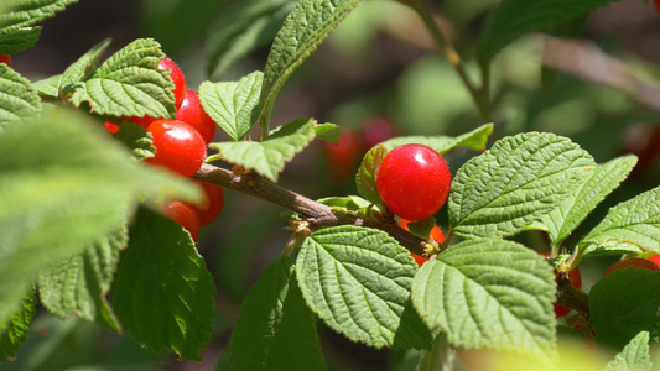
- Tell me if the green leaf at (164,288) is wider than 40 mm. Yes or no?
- No
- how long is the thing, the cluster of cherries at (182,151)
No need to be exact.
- 0.03 m
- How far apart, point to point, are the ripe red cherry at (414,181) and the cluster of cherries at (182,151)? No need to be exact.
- 0.04 m
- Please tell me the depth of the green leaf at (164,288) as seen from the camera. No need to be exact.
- 0.18 m
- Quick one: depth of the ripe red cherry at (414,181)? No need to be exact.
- 0.18 m
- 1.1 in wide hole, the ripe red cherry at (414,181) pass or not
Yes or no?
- Yes
